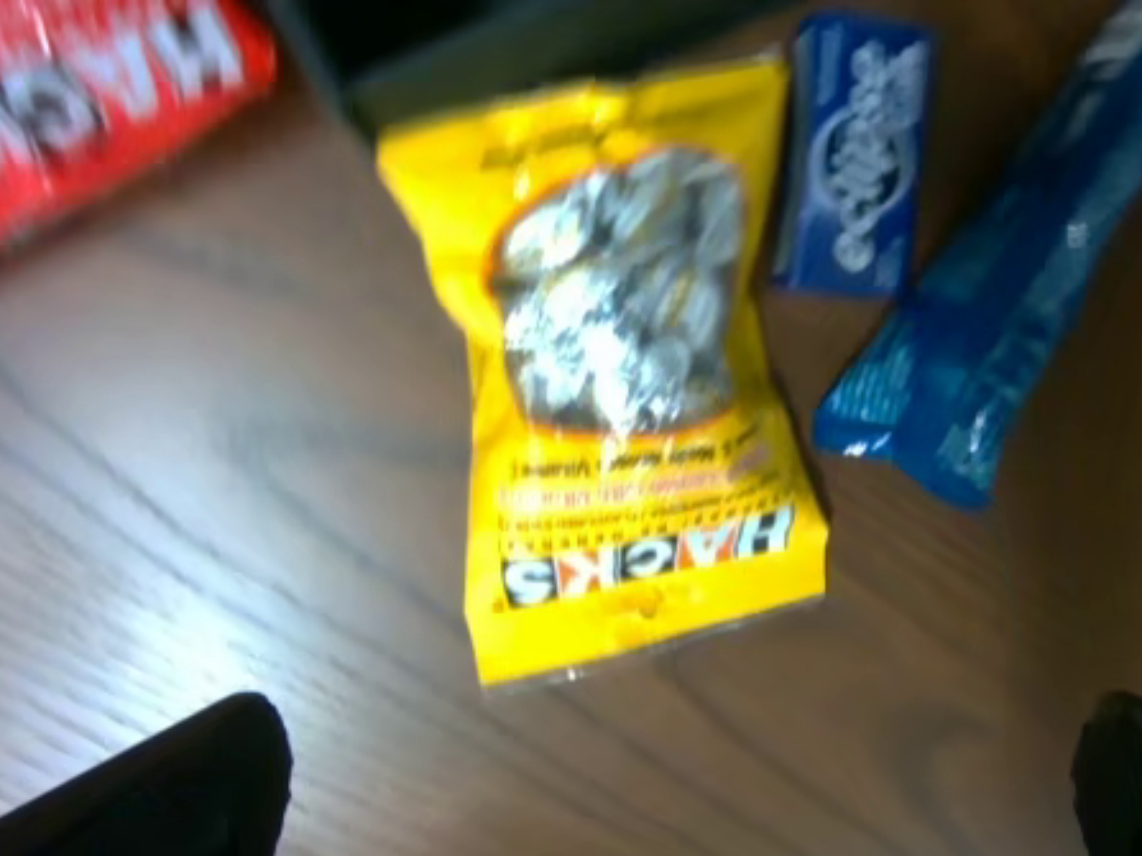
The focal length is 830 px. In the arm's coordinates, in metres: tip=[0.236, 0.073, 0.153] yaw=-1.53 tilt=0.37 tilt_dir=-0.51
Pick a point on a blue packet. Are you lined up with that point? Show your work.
Blue packet: pixel (862, 54)
Spot straight below the gripper: (574, 525)
Gap right in the picture: about 0.081 m
Gap up in the picture: about 0.130 m
Picture right, in the arm's axes = (cos(yaw), sin(yaw)) = (cos(-1.53), sin(-1.53)) = (0.041, -0.999)
Picture up, in the arm's axes = (-sin(yaw), cos(yaw)) = (0.999, 0.041)
Move = gap right * picture right + gap up * picture up = 0.081 * (0.041, -0.999) + 0.130 * (0.999, 0.041) = (0.133, -0.076) m
Goal = tip + move = (0.236, 0.073) + (0.133, -0.076) = (0.369, -0.003) m
Length of the move = sqrt(0.133^2 + (-0.076)^2) = 0.153 m
Lined up (within 0.02 m)? 0.153 >= 0.02, so no
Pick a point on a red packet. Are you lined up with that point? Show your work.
Red packet: pixel (31, 98)
Spot straight below the gripper: (574, 525)
Gap right in the picture: about -0.128 m
Gap up in the picture: about 0.106 m
Picture right, in the arm's axes = (cos(yaw), sin(yaw)) = (cos(-1.53), sin(-1.53)) = (0.041, -0.999)
Picture up, in the arm's axes = (-sin(yaw), cos(yaw)) = (0.999, 0.041)
Move = gap right * picture right + gap up * picture up = -0.128 * (0.041, -0.999) + 0.106 * (0.999, 0.041) = (0.101, 0.132) m
Goal = tip + move = (0.236, 0.073) + (0.101, 0.132) = (0.337, 0.205) m
Length of the move = sqrt(0.101^2 + 0.132^2) = 0.166 m
Lined up (within 0.02 m)? 0.166 >= 0.02, so no
